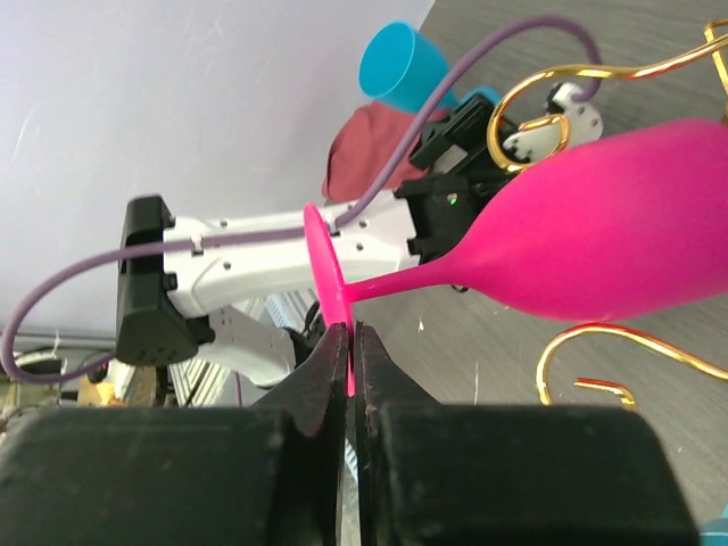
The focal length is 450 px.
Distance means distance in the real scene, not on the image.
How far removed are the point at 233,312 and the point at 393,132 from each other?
362 mm

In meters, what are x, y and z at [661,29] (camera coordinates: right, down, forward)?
(0.291, -0.239, 0.424)

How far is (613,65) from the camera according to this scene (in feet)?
1.49

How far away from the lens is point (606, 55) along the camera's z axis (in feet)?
1.51

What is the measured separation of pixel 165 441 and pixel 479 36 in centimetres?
67.5

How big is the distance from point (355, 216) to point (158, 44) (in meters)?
0.46

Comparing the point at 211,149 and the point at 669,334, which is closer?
the point at 669,334

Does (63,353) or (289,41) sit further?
(63,353)

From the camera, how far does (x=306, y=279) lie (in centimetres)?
33.4

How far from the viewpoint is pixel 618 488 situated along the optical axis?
3.1 centimetres

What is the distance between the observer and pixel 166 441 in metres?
0.03

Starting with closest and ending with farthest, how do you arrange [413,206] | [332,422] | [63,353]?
[332,422]
[413,206]
[63,353]

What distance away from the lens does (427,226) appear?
0.33 m

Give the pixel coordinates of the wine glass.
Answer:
[592,228]

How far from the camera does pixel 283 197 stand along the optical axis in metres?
0.83

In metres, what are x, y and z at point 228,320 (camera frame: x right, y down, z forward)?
(-0.127, 0.041, 0.437)

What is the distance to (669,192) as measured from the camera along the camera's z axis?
0.16m

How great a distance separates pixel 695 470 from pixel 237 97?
709mm
